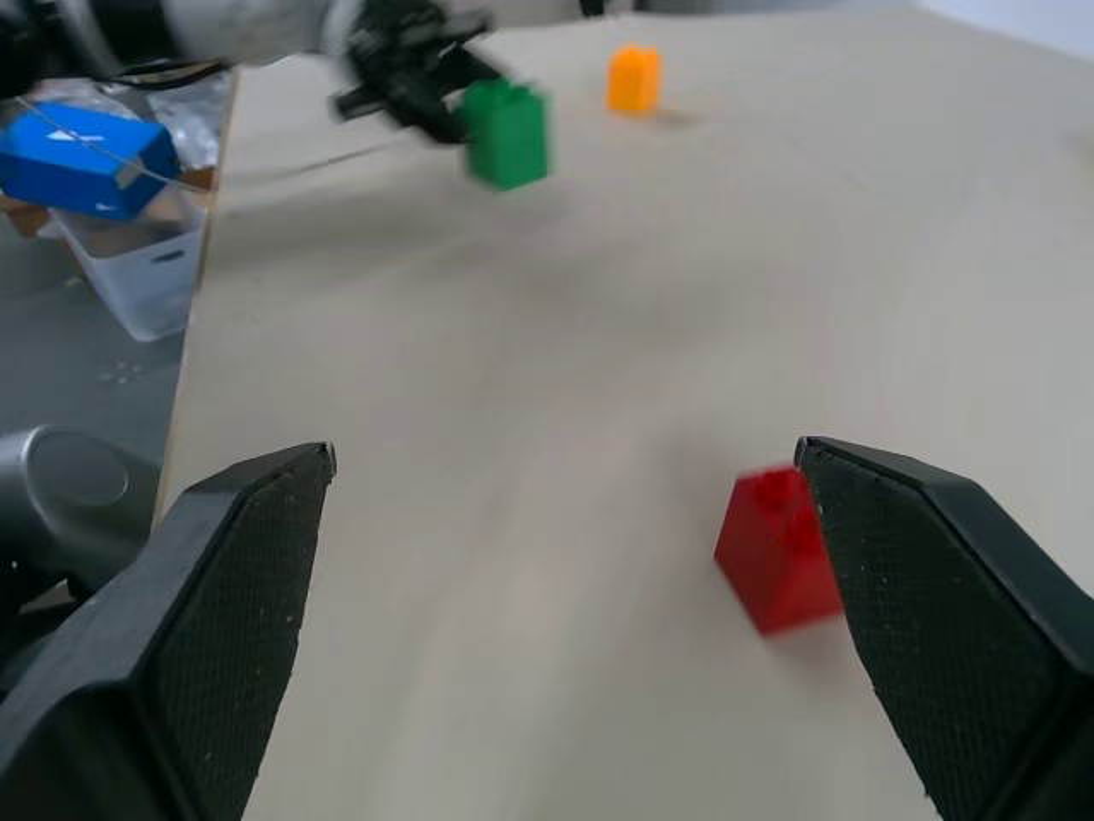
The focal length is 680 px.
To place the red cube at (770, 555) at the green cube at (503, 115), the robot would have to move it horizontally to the left in the image.
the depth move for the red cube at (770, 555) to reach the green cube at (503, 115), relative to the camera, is farther
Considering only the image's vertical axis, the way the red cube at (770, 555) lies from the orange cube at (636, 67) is down.
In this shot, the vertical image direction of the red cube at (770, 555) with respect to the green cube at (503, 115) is down.
